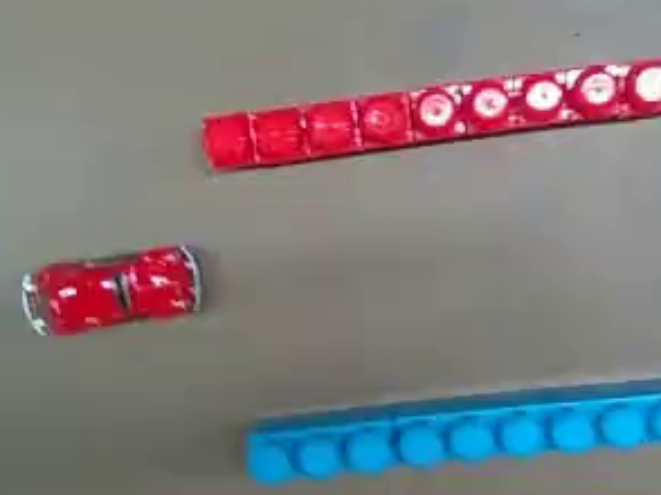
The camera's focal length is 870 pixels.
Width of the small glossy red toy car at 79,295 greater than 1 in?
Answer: Yes
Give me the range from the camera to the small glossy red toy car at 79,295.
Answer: Its depth is about 54.4 cm.
